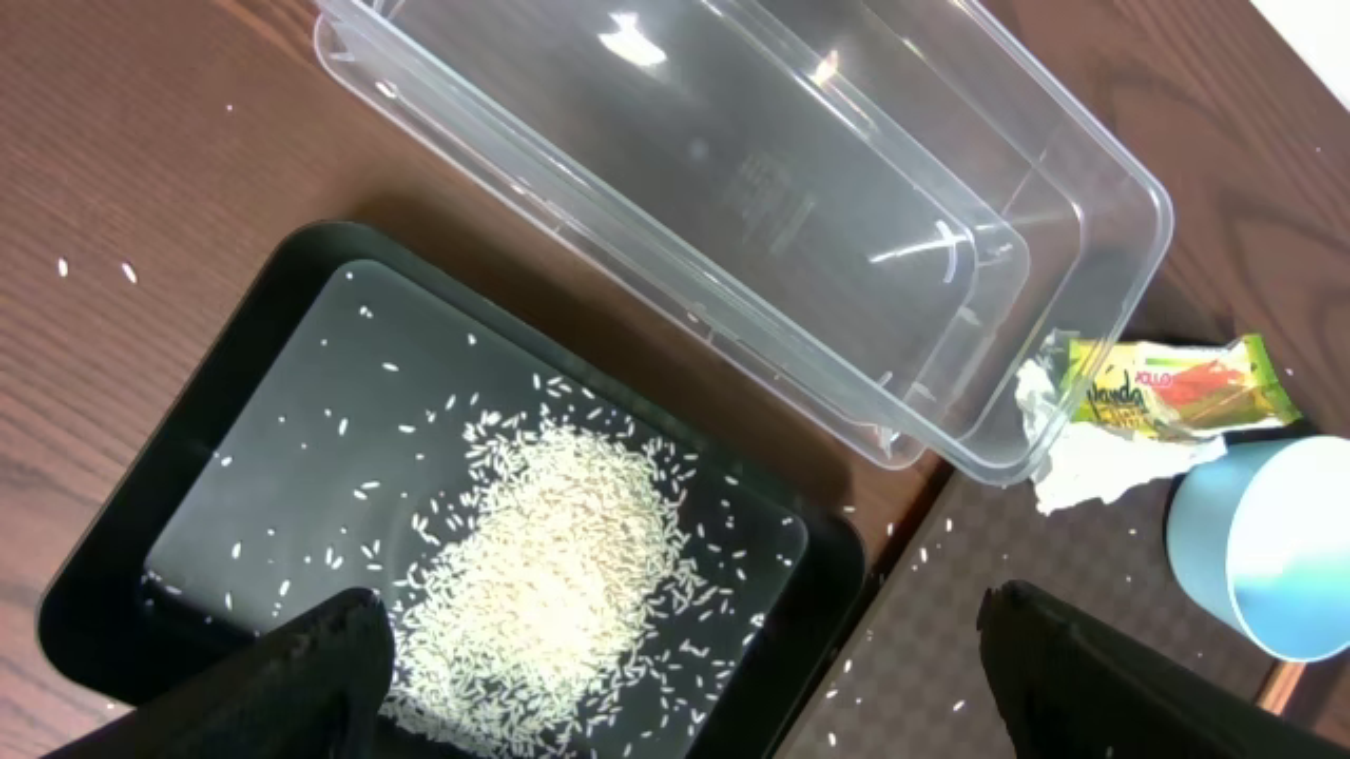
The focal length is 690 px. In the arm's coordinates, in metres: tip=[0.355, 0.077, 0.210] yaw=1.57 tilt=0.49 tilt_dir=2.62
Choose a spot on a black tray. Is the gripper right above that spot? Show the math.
Black tray: pixel (133, 635)
Going straight down, the gripper lands at: (550, 439)
Error right in the picture ≈ -0.159 m
Error up in the picture ≈ -0.072 m
Picture right, in the arm's axes = (cos(yaw), sin(yaw)) = (cos(1.57), sin(1.57)) = (0.001, 1.000)
Picture up, in the arm's axes = (-sin(yaw), cos(yaw)) = (-1.000, 0.001)
Move = error right · picture right + error up · picture up = -0.159 · (0.001, 1.000) + (-0.072) · (-1.000, 0.001) = (0.072, -0.159) m
Goal = tip + move = (0.355, 0.077) + (0.072, -0.159) = (0.427, -0.082) m
Length of the move = √(0.072² + (-0.159)²) = 0.175 m
Lined up (within 0.02 m)? 0.175 ≥ 0.02, so no
